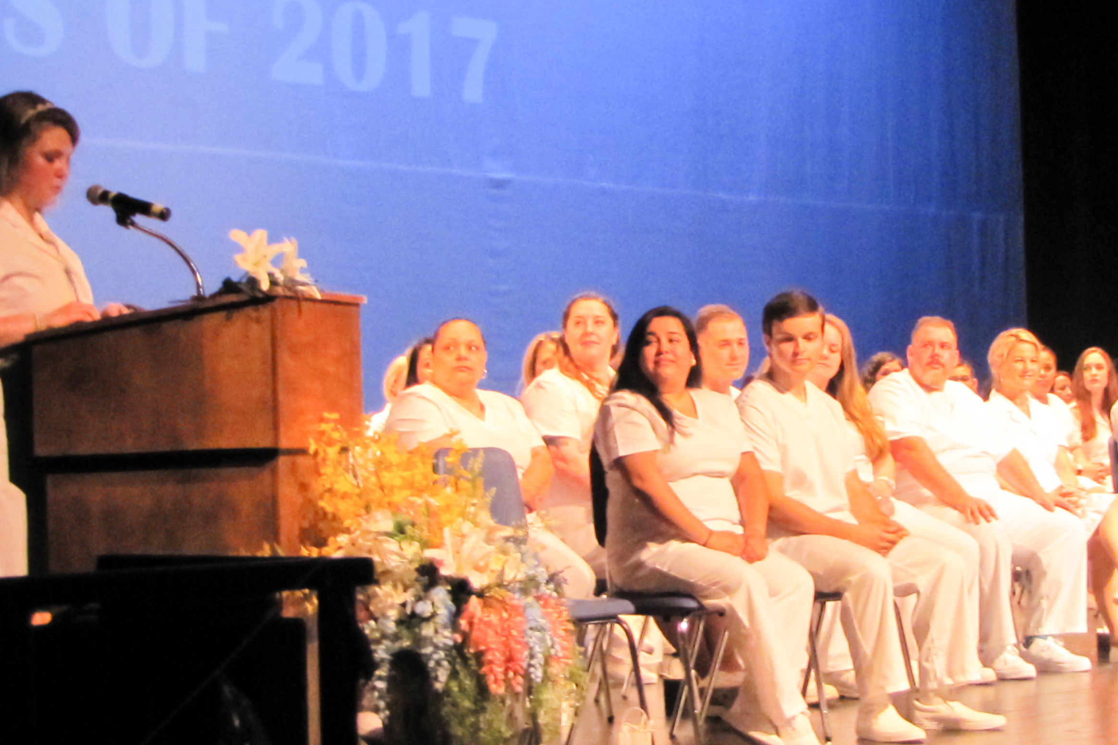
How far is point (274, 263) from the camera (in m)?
3.076
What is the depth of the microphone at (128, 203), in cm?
295.5
